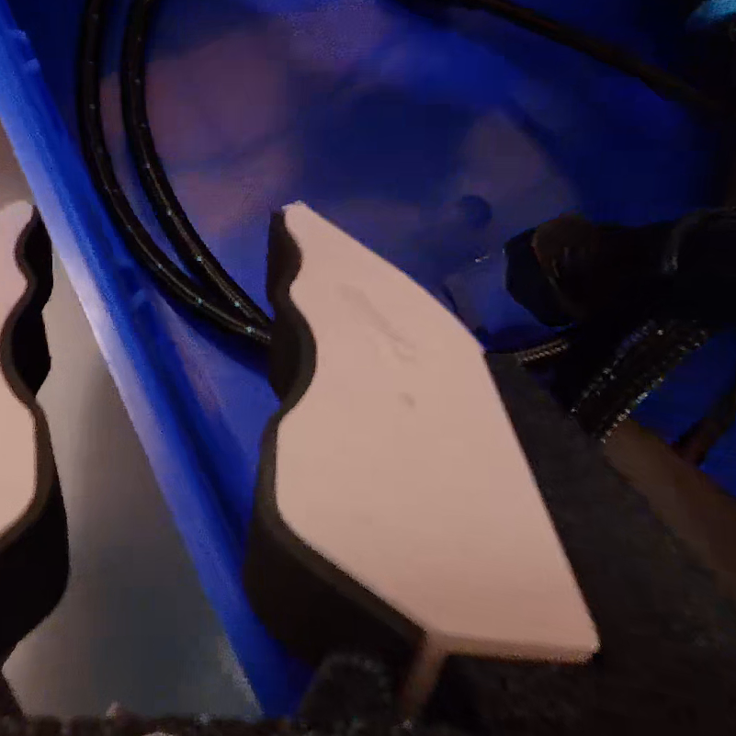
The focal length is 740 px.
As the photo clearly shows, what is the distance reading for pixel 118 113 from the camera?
187mm

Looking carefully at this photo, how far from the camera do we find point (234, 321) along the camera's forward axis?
0.580 feet

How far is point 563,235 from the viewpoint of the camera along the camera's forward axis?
170 millimetres

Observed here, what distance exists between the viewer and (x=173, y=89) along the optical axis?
195 millimetres

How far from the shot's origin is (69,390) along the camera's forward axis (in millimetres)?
177

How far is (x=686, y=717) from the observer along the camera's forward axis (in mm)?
69

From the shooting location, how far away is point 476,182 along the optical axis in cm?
21.6
